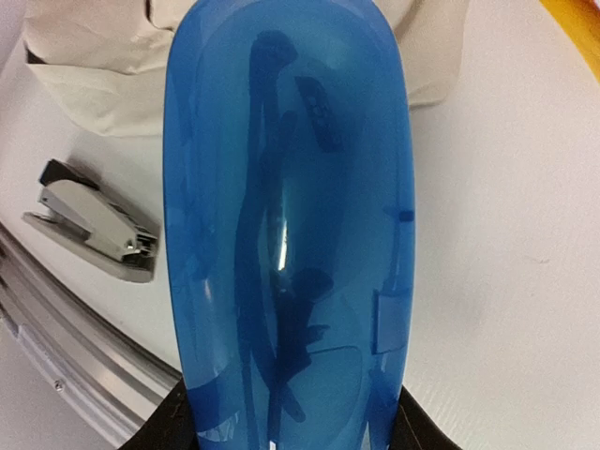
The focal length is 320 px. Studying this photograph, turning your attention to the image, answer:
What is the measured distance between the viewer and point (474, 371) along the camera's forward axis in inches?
5.68

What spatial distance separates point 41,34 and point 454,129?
0.337 m

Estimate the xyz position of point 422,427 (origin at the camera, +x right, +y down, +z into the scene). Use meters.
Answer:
(0.030, 0.048, 0.062)

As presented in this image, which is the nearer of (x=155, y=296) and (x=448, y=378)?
(x=448, y=378)

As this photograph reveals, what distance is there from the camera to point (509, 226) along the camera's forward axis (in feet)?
0.482

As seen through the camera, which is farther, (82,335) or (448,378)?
(82,335)

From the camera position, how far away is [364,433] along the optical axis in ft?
0.201

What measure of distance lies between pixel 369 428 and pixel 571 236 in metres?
0.163

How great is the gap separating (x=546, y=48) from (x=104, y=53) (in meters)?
0.316

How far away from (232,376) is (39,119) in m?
0.365

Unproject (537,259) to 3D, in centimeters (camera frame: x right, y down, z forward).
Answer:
(13.3, 1.8, 14.1)

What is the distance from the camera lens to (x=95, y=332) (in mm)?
205

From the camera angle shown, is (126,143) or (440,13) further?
(126,143)

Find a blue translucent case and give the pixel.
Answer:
(286, 216)

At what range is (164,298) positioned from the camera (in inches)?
7.76

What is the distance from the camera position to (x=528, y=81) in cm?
14.8

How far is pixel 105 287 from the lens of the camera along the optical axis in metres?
0.213

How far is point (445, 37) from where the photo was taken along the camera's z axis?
163 millimetres
